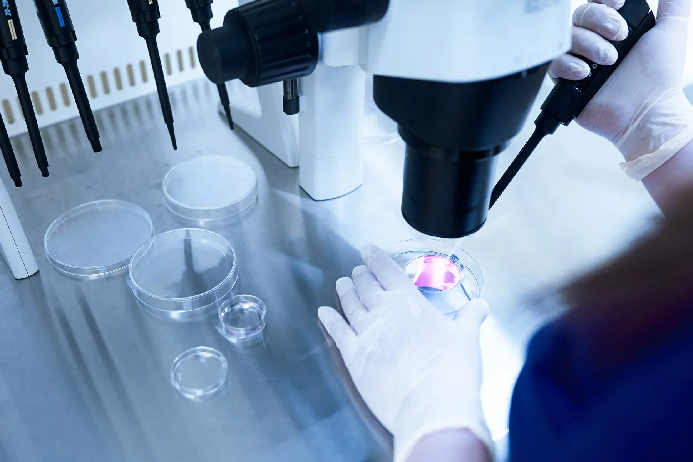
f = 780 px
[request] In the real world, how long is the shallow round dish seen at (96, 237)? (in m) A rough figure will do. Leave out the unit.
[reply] 0.09
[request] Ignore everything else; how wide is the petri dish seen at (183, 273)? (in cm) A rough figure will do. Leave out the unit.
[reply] 9
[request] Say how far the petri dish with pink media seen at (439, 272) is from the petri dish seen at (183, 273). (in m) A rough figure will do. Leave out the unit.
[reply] 0.21
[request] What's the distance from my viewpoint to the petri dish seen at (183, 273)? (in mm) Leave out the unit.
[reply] 643
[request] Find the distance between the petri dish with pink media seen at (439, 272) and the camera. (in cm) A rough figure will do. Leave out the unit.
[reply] 65
